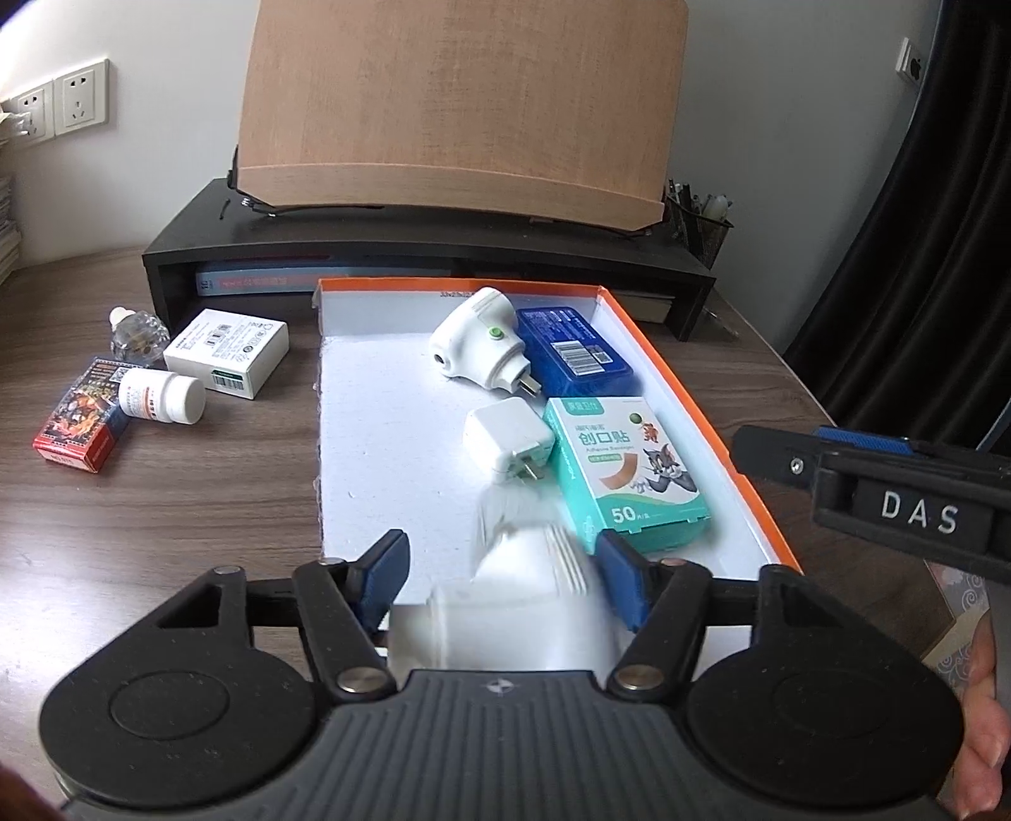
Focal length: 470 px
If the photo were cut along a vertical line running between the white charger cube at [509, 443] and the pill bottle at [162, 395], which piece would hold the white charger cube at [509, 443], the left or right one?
right
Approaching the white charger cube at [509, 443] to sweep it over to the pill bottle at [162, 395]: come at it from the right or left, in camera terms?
right
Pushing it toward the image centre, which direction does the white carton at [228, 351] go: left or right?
right
